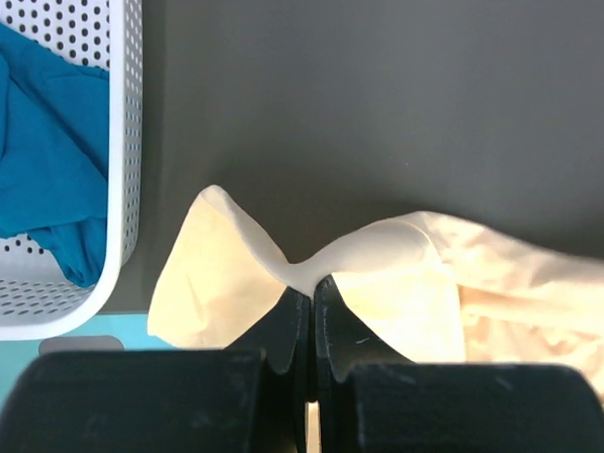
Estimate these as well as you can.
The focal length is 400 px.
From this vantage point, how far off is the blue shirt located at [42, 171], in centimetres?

30 centimetres.

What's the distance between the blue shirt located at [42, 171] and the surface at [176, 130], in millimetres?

107 millimetres.

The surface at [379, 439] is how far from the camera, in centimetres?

3 centimetres.

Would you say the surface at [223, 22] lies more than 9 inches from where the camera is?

Yes.

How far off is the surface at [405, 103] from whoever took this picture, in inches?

13 inches.

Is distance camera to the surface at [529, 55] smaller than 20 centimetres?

No.

